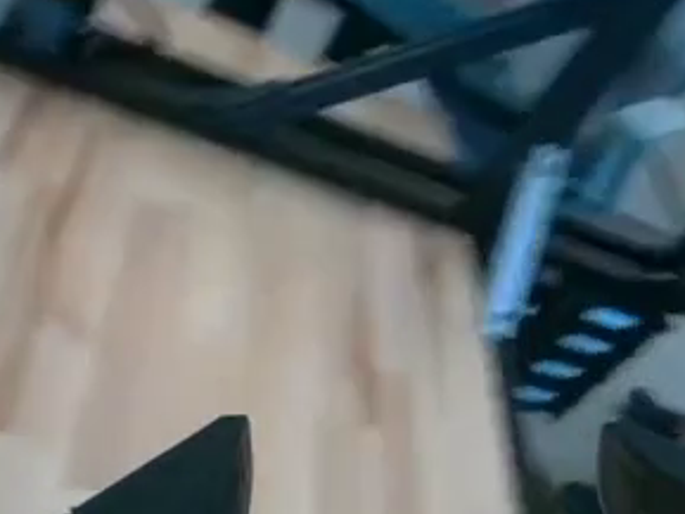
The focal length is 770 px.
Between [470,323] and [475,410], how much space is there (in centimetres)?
8.5

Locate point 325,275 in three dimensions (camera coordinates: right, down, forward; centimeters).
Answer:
(-1.1, 1.4, 54.8)

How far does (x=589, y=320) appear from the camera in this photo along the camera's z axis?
701 millimetres

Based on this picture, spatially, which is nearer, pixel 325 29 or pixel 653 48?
pixel 653 48

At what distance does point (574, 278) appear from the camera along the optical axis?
67.3cm

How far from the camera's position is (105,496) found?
7.9 centimetres

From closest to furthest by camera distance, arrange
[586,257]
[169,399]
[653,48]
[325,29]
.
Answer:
[169,399], [653,48], [586,257], [325,29]

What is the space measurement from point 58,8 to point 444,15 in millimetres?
366

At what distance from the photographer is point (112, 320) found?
44.1 centimetres

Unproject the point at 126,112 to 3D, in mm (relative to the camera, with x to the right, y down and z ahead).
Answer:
(-157, -105, 574)

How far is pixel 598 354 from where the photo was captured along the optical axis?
725 millimetres

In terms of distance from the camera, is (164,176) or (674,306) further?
(674,306)

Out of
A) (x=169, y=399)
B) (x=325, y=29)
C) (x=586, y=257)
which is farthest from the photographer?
(x=325, y=29)

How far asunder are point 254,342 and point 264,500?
108 millimetres

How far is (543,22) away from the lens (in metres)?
0.539

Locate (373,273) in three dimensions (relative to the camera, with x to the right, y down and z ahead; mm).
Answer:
(23, 13, 573)

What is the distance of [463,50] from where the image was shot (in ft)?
1.809

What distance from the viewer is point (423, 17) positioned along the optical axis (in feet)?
2.437

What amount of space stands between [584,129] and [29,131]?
386 mm

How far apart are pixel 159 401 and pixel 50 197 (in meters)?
0.156

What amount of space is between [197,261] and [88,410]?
0.450 feet

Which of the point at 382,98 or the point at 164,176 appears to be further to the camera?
the point at 382,98

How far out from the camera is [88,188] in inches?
19.88
